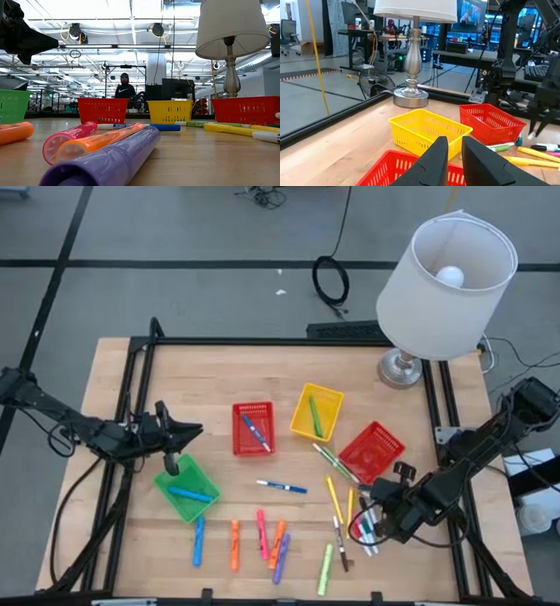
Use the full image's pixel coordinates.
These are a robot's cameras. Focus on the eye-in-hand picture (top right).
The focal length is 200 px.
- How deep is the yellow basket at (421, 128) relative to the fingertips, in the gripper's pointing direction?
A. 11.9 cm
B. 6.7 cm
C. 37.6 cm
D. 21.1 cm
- C. 37.6 cm
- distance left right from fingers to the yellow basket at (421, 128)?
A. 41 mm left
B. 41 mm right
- A. 41 mm left
